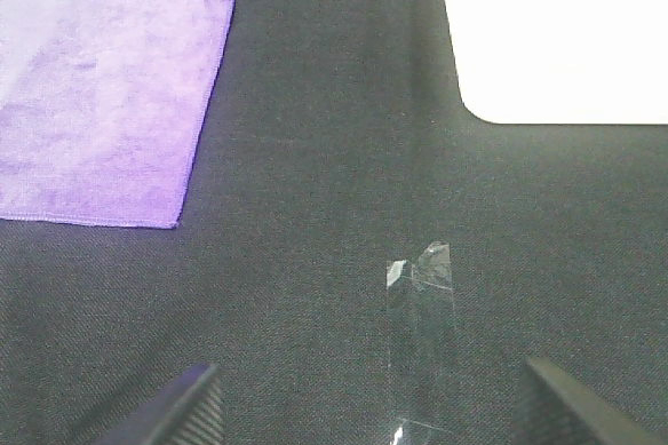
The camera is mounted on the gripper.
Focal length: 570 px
In the photo, the towel at x=104, y=109 is found to the left of the gripper.
Only counting the approach direction, the towel at x=104, y=109 is forward of the fingertip plane by 38.4 centimeters.
